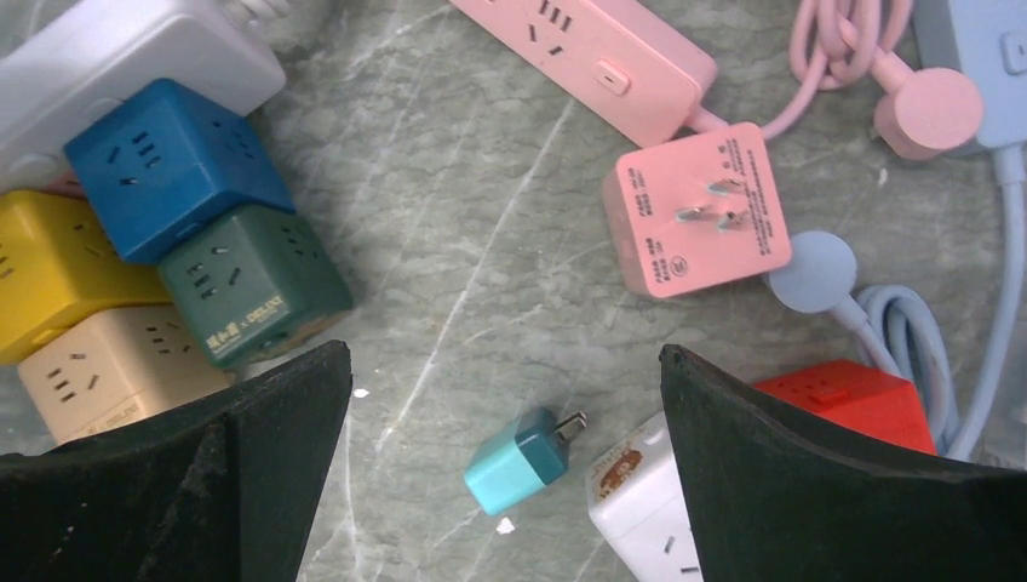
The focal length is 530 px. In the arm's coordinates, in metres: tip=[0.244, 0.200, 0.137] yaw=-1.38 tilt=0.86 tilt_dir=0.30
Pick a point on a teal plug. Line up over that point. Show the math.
Teal plug: at (522, 460)
Going straight down, the gripper lands at: (542, 319)
Gap right in the image ≈ -0.005 m
Gap up in the image ≈ -0.060 m
Image right, in the arm's axes = (cos(yaw), sin(yaw)) = (cos(-1.38), sin(-1.38)) = (0.190, -0.982)
Image up, in the arm's axes = (-sin(yaw), cos(yaw)) = (0.982, 0.190)
Move = gap right × image right + gap up × image up = -0.005 × (0.190, -0.982) + (-0.060) × (0.982, 0.190) = (-0.060, -0.006) m
Goal = tip + move = (0.244, 0.200) + (-0.060, -0.006) = (0.184, 0.194) m
Distance to move = √((-0.060)² + (-0.006)²) = 0.060 m
Lined up already (within 0.02 m)? 0.060 ≥ 0.02, so no
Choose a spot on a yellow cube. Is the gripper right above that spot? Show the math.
Yellow cube: at (69, 279)
Going straight down, the gripper lands at: (542, 319)
Gap right in the image ≈ -0.200 m
Gap up in the image ≈ 0.021 m
Image right, in the arm's axes = (cos(yaw), sin(yaw)) = (cos(-1.38), sin(-1.38)) = (0.190, -0.982)
Image up, in the arm's axes = (-sin(yaw), cos(yaw)) = (0.982, 0.190)
Move = gap right × image right + gap up × image up = -0.200 × (0.190, -0.982) + 0.021 × (0.982, 0.190) = (-0.017, 0.200) m
Goal = tip + move = (0.244, 0.200) + (-0.017, 0.200) = (0.227, 0.400) m
Distance to move = √((-0.017)² + 0.200²) = 0.201 m
Lined up (within 0.02 m)? 0.201 ≥ 0.02, so no
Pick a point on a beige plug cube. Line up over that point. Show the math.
Beige plug cube: at (122, 369)
Going straight down, the gripper lands at: (542, 319)
Gap right in the image ≈ -0.183 m
Gap up in the image ≈ -0.020 m
Image right, in the arm's axes = (cos(yaw), sin(yaw)) = (cos(-1.38), sin(-1.38)) = (0.190, -0.982)
Image up, in the arm's axes = (-sin(yaw), cos(yaw)) = (0.982, 0.190)
Move = gap right × image right + gap up × image up = -0.183 × (0.190, -0.982) + (-0.020) × (0.982, 0.190) = (-0.054, 0.176) m
Goal = tip + move = (0.244, 0.200) + (-0.054, 0.176) = (0.190, 0.376) m
Distance to move = √((-0.054)² + 0.176²) = 0.184 m
Lined up already (within 0.02 m)? 0.184 ≥ 0.02, so no
